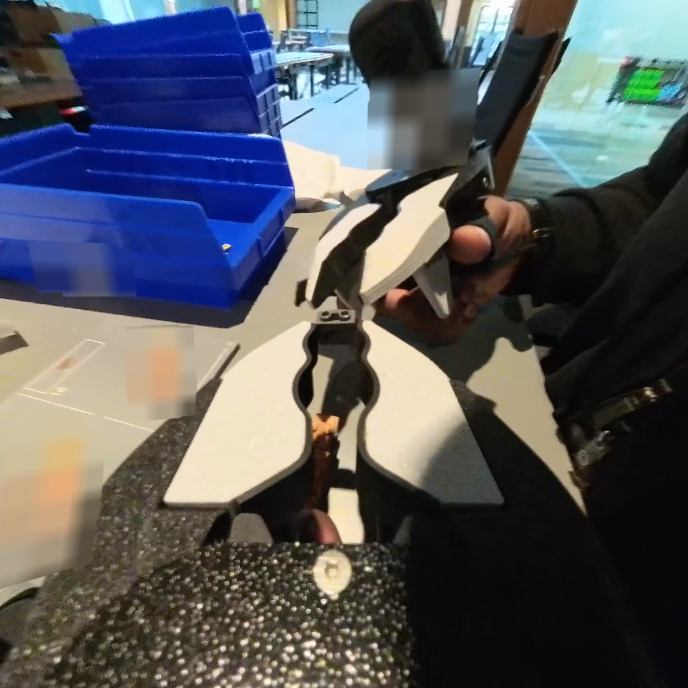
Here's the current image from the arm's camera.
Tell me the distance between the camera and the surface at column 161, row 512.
5.9cm
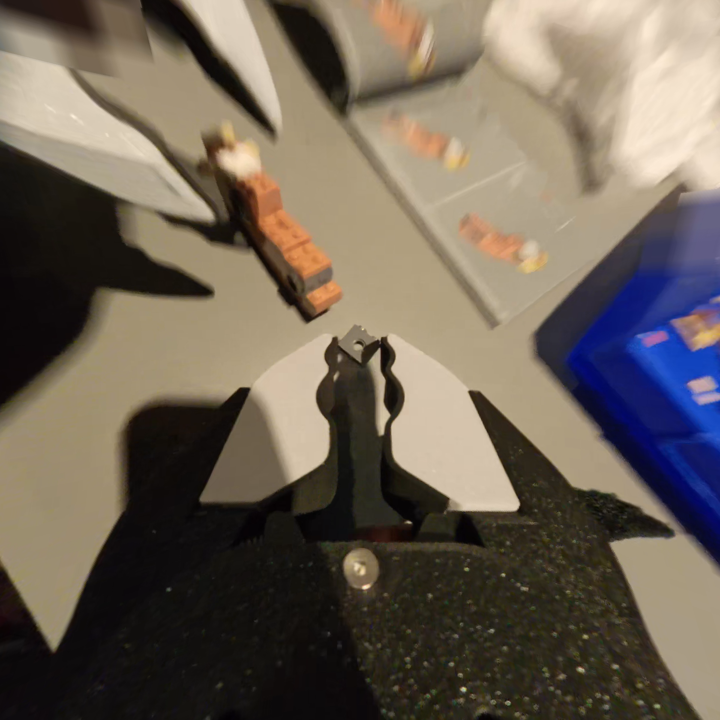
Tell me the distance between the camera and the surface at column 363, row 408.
16.3cm
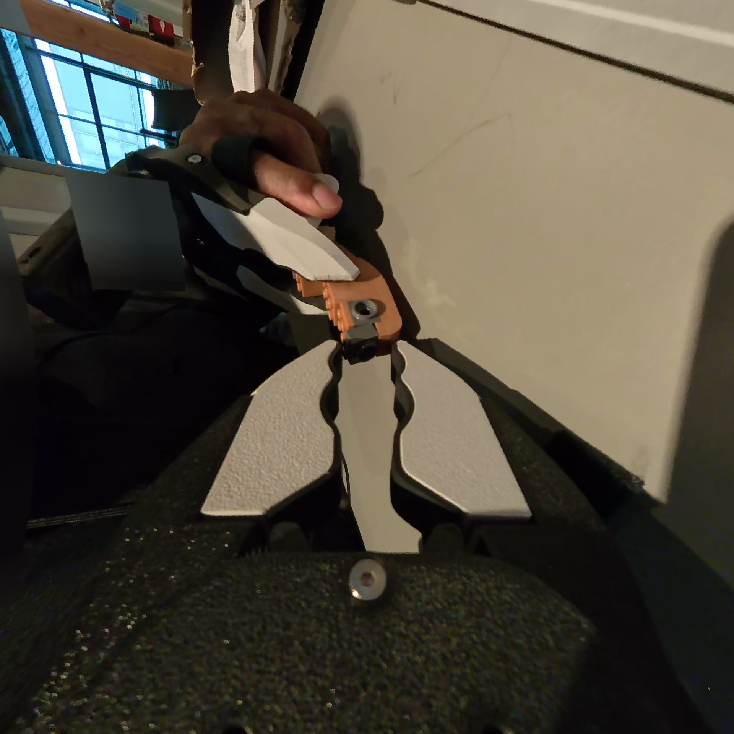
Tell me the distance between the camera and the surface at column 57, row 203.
290.0cm
